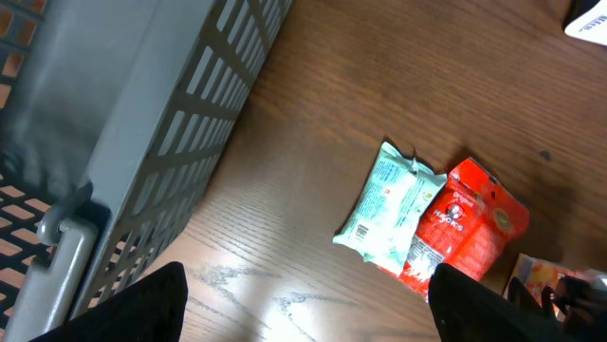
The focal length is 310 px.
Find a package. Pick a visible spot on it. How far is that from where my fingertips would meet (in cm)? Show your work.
Where the fingertips would meet: pixel (302, 280), depth ≈ 9.5 cm
Package: pixel (403, 185), depth ≈ 34.5 cm
Ahead = object depth - fingertip depth = 34.5 - 9.5 = 25.0 cm
Right of the fingertips ≈ 11.0 cm
Down from the fingertips ≈ -1.8 cm
Distance = √(ahead² + right² + down²) = √(25.0² + 11.0² + (-1.8)²) = 27.4 cm
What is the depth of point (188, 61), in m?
0.100
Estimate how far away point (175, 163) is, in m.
0.193
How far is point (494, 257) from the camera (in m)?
0.343
